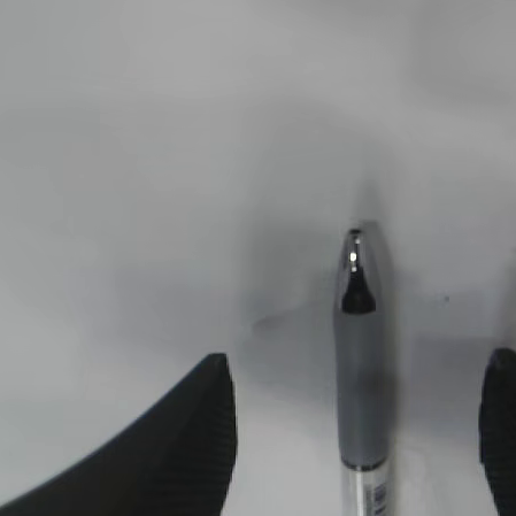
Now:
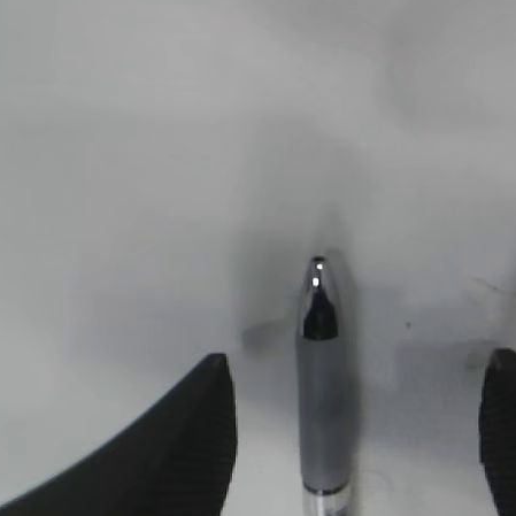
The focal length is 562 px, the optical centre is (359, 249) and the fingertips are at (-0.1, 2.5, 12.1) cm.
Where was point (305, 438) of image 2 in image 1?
[343, 412]
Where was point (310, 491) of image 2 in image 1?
[349, 466]
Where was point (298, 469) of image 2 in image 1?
[335, 443]
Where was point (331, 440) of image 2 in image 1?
[369, 415]
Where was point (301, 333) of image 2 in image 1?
[339, 307]
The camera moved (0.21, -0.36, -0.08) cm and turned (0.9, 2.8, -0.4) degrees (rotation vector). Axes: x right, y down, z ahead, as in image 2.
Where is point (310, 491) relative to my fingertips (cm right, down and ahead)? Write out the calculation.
In image 1: (349, 466)
Lens distortion: small
Corrected for the turn = (349, 466) rotated by (-0.9, -2.8, 0.4) degrees = (320, 477)
Disparity in y = 477 - 491 = -14 px
Pixels from centre = 477 - 249 = 228 px
Depth = (focal length · move down - pixels from centre · move ahead) / disparity = (562 · (-0.36) - 228 · (-0.08)) / (-14) = (-202.32 - (-18.24)) / (-14) = -184.08 / (-14) = 13.1 cm
Right of the camera = (x - centre x) · depth / focal length = (310 - 359) · 13.1 / 562 = -1.1 cm
Down from the camera = (y - centre y) · depth / focal length = (491 - 249) · 13.1 / 562 = 5.6 cm
From the fingertips = (right, down, depth) - fingertips = (-1.1, 5.6, 13.1) - (-0.1, 2.5, 12.1) = (-1.0, 3.1, 1.0) cm
Between the fingers? no
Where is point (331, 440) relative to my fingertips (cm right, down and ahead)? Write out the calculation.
In image 1: (369, 415)
Lens distortion: small
Corrected for the turn = (369, 415) rotated by (-0.9, -2.8, 0.4) degrees = (340, 425)
Disparity in y = 425 - 440 = -15 px
Pixels from centre = 425 - 249 = 176 px
Depth = (focal length · move down - pixels from centre · move ahead) / disparity = (562 · (-0.36) - 176 · (-0.08)) / (-15) = (-202.32 - (-14.08)) / (-15) = -188.24 / (-15) = 12.5 cm
Right of the camera = (x - centre x) · depth / focal length = (331 - 359) · 12.5 / 562 = -0.6 cm
Down from the camera = (y - centre y) · depth / focal length = (440 - 249) · 12.5 / 562 = 4.2 cm
From the fingertips = (right, down, depth) - fingertips = (-0.6, 4.2, 12.5) - (-0.1, 2.5, 12.1) = (-0.5, 1.7, 0.4) cm
Between the fingers? maybe
